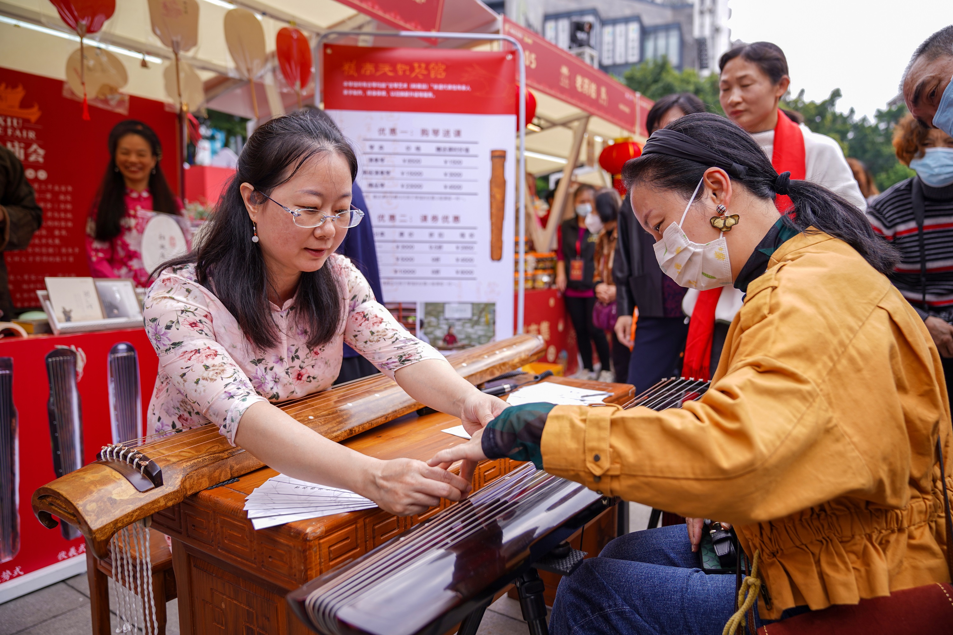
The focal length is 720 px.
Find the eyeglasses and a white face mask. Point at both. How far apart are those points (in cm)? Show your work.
Eyeglasses: pixel (319, 216), depth: about 108.7 cm
White face mask: pixel (693, 257), depth: about 95.4 cm
Offset in the image plane: about 53.2 cm
Depth offset = 108.7 - 95.4 = 13.3 cm
Straight-line distance = sqrt(offset in the image plane^2 + depth offset^2) = sqrt(53.2^2 + 13.3^2) = 54.8 cm
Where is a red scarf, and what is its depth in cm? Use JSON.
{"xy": [710, 298], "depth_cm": 163.1}
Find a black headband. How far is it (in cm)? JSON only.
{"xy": [689, 151], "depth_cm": 90.9}
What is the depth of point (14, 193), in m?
2.122
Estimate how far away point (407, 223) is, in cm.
222.1
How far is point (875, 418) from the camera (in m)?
0.703
